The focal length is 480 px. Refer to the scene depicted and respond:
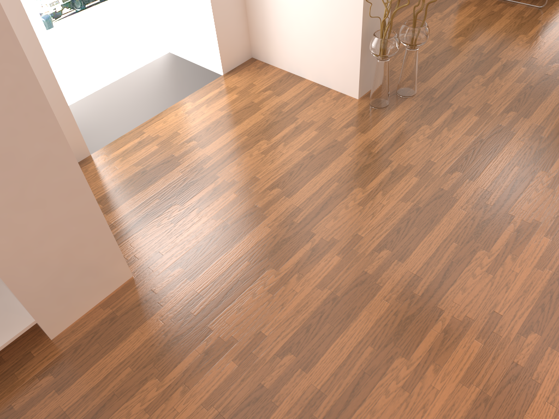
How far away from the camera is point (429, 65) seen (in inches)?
154

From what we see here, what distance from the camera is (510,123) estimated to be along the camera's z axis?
333 centimetres

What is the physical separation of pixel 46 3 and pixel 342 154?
11.6 ft

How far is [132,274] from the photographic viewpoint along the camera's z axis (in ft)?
8.69

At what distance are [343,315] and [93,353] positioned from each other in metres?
1.23

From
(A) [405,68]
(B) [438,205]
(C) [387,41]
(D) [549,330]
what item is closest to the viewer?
(D) [549,330]

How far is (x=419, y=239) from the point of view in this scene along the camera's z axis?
268cm

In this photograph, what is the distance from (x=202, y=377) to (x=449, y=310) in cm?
122

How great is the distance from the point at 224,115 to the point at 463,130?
1713 mm

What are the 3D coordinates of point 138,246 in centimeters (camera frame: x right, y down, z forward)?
(-81, 22, 279)

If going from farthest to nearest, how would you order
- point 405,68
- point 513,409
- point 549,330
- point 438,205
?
point 405,68 → point 438,205 → point 549,330 → point 513,409

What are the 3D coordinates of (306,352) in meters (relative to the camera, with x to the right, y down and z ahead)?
(0.13, 0.67, 2.26)

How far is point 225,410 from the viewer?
2.10 meters

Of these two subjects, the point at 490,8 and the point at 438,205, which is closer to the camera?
the point at 438,205

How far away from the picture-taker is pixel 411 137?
330 cm

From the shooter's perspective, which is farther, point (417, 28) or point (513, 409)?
point (417, 28)

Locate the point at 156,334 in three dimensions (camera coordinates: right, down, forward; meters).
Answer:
(-0.60, 0.62, 2.38)

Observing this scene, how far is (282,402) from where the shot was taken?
210cm

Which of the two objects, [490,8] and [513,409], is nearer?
[513,409]

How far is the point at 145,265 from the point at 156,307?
301mm

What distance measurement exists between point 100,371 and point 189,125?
1.91 m

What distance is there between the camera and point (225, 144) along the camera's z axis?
340 centimetres

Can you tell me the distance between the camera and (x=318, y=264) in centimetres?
261
